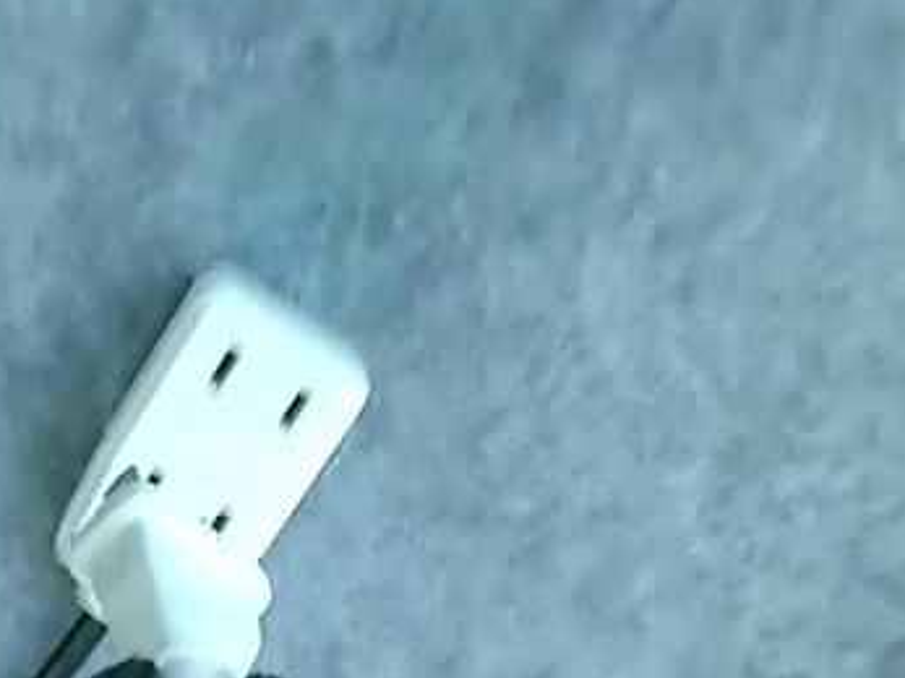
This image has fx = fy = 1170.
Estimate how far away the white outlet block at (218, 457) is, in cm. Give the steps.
True span ≈ 3.0 cm
Opposite edges: (123, 401), (297, 505)
Span in the image = √((297 - 123)² + (505 - 401)²) = 203 px
Distance from the camera = focal length · true span / span in the image = 1170 · 3.0 / 203 = 17.3 cm
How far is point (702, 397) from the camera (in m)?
0.196
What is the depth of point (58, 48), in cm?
17.3
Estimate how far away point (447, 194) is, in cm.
18.3
